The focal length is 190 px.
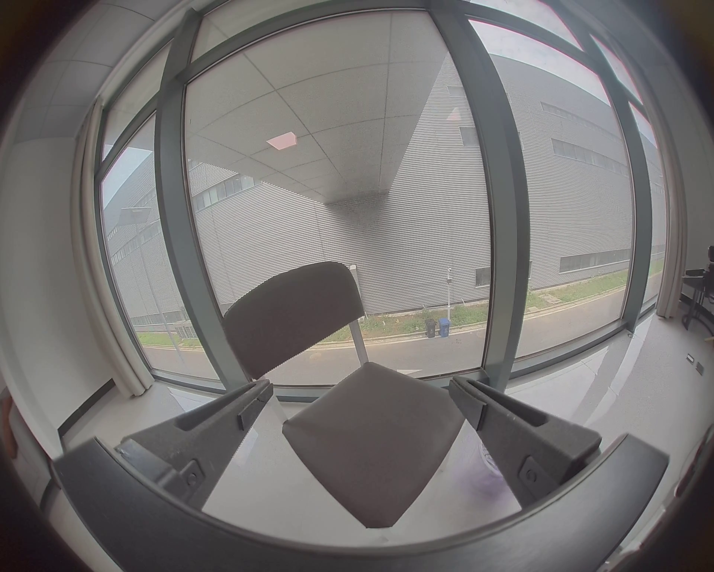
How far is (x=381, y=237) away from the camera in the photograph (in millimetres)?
755

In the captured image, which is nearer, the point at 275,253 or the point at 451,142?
the point at 451,142

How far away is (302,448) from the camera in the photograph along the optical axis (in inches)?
14.61

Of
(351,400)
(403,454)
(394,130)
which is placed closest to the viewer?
(403,454)

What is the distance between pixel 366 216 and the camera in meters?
0.734

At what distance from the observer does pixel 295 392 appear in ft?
3.346

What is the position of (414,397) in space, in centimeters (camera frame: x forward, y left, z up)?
(45.9, -15.4, -29.0)

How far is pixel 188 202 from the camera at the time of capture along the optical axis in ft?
2.488

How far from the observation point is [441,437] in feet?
1.096

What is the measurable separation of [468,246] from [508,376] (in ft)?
2.160

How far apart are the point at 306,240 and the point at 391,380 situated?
623mm

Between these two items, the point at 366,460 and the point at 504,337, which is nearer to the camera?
the point at 366,460

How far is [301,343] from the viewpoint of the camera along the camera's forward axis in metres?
0.479

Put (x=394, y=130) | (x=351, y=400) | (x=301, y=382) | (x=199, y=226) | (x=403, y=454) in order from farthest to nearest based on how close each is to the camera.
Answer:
(x=301, y=382) > (x=199, y=226) > (x=394, y=130) > (x=351, y=400) > (x=403, y=454)

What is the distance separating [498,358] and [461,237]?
1.900 ft

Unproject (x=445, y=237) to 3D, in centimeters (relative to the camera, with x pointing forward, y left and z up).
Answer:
(72.6, -35.8, 20.4)

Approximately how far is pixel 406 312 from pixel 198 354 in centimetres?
139.1

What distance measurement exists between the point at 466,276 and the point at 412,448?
0.691 m

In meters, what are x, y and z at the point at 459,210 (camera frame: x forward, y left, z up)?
(0.683, -0.411, 0.307)

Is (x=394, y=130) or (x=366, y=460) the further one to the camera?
(x=394, y=130)

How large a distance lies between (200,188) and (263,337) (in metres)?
0.924

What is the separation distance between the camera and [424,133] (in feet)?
1.961

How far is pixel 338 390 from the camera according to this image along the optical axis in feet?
1.763
